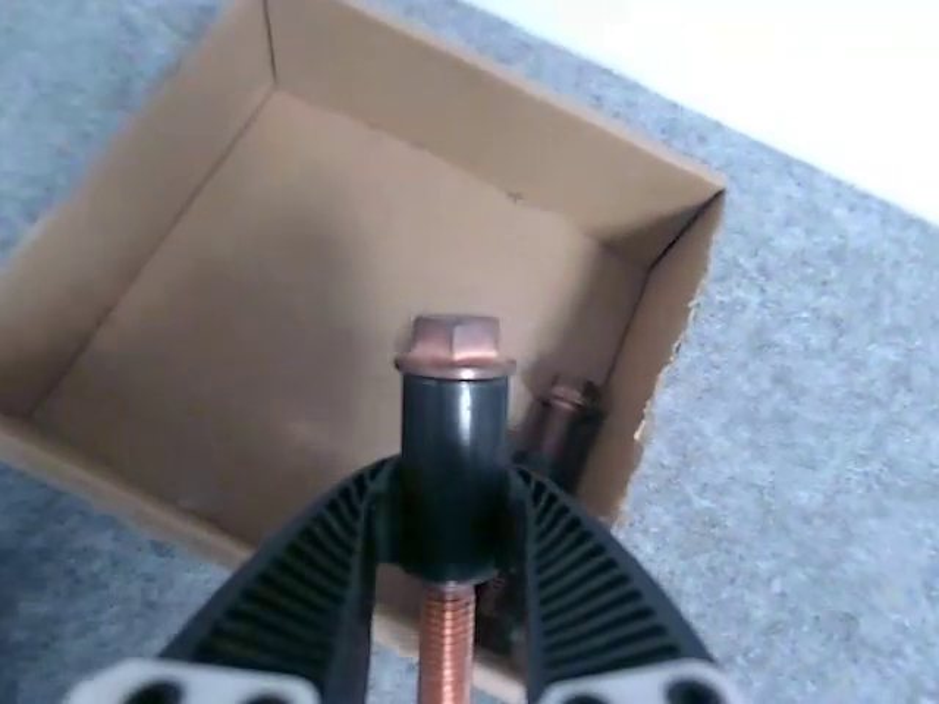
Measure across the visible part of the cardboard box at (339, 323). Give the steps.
Physical size ≈ 15.1 cm
Edge pixels: (232, 565), (460, 52)
Size in the image = √((460 - 232)² + (565 - 52)²) = 561 px
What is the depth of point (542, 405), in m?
0.204
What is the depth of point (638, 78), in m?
0.273
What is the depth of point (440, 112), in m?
0.215
